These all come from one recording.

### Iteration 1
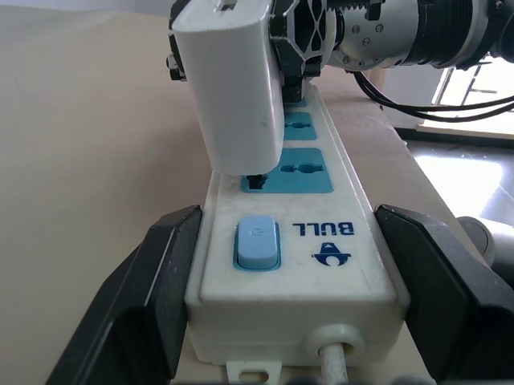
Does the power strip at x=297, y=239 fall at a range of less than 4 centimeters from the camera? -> No.

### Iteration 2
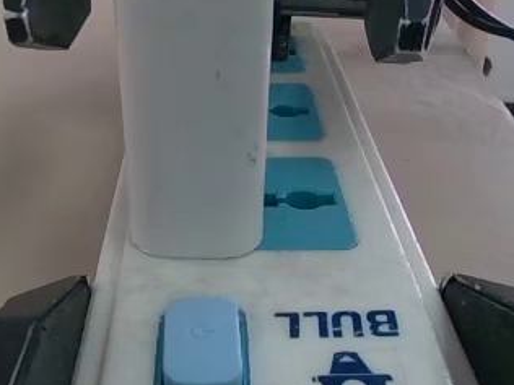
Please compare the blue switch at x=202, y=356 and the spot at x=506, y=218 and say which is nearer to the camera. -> The blue switch at x=202, y=356.
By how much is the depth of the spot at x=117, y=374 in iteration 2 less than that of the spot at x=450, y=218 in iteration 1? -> 7.6 centimeters.
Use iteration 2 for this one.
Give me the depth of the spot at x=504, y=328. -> About 8.4 centimeters.
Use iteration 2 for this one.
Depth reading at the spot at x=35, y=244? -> About 15.8 centimeters.
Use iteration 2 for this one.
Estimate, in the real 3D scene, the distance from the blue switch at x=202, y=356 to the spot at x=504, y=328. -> About 3.9 centimeters.
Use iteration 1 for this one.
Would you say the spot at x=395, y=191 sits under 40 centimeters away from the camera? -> Yes.
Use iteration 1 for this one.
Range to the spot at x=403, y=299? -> About 7.5 centimeters.
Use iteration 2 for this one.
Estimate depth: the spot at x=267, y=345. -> About 9.3 centimeters.
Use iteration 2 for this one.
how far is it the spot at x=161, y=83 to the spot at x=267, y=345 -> About 4.1 centimeters.
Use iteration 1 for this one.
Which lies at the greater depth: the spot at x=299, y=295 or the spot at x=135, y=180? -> The spot at x=135, y=180.
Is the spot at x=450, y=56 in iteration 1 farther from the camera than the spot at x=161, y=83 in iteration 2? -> Yes.
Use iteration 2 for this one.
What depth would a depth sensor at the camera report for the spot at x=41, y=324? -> About 7.8 centimeters.
